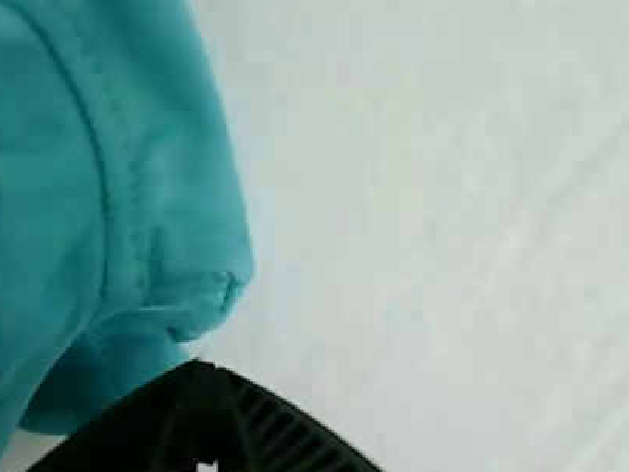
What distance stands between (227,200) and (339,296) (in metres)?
0.034

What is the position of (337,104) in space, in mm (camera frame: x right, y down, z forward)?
(4, -23, 128)

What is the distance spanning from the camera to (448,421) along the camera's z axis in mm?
152

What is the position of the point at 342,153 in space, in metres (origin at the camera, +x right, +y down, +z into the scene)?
(0.005, -0.015, 0.131)

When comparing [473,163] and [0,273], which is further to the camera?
[473,163]

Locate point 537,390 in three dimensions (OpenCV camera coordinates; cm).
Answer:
(4.7, 3.3, 15.1)

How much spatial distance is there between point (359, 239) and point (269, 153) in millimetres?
24

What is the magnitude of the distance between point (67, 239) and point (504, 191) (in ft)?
0.262

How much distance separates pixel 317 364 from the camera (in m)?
0.145

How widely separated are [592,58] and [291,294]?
68 millimetres

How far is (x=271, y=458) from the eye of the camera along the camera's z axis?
101 mm

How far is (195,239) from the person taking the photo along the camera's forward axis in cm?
11.4

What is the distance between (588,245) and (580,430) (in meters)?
0.043

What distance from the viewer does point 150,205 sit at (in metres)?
0.108

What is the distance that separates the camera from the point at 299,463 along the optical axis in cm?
10.1

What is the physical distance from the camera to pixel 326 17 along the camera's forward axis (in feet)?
0.402

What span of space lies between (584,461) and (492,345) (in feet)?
0.122

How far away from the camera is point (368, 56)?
125 millimetres

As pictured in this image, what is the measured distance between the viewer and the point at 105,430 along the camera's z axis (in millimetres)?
105

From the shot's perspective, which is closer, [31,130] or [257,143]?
[31,130]
